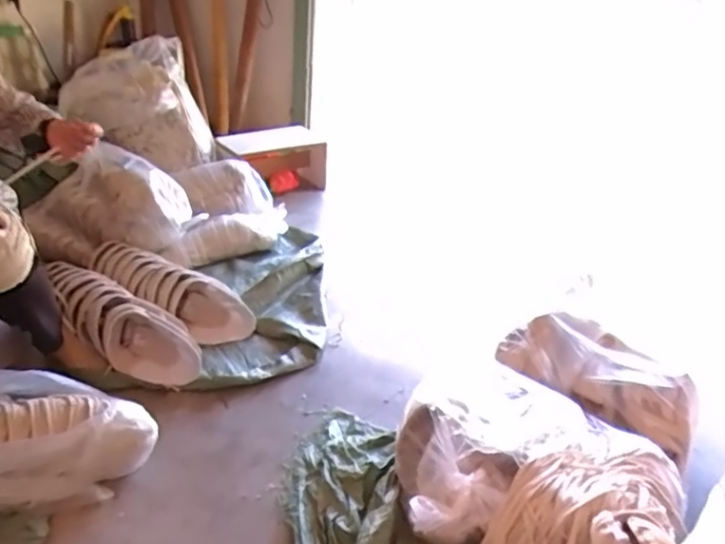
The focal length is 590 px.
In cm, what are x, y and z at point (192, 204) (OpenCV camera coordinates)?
(-49.9, -19.9, 172.1)

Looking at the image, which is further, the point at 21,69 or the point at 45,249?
the point at 21,69

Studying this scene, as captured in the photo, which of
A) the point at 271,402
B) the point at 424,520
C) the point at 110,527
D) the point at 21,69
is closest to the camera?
the point at 424,520

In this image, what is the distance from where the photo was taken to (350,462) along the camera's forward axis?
1.145m

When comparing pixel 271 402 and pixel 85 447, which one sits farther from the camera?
pixel 271 402

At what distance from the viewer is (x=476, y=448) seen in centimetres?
101.2

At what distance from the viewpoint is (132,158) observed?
1.524 m

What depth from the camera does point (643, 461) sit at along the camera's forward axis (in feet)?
3.416

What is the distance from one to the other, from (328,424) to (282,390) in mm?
149

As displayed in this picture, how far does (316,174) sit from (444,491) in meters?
1.424

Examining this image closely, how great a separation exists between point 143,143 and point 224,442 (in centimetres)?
100.1

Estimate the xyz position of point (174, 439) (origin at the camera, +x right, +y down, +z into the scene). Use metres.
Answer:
(-0.388, 0.345, 1.207)

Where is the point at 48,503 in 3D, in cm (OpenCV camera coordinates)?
(-54.7, 40.4, 101.9)

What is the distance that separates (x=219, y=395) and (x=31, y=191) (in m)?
0.838

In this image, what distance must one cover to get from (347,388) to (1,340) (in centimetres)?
73.8

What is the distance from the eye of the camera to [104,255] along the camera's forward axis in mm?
1467

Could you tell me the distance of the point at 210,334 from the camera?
1499 millimetres

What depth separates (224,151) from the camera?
200.2 cm

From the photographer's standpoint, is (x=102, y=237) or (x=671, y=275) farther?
(x=671, y=275)

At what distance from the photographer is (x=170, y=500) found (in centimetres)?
108.8

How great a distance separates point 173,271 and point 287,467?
0.558m

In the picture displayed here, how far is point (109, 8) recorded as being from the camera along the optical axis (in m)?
1.537

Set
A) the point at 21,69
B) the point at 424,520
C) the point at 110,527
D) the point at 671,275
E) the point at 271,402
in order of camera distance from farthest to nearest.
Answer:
the point at 671,275
the point at 21,69
the point at 271,402
the point at 110,527
the point at 424,520
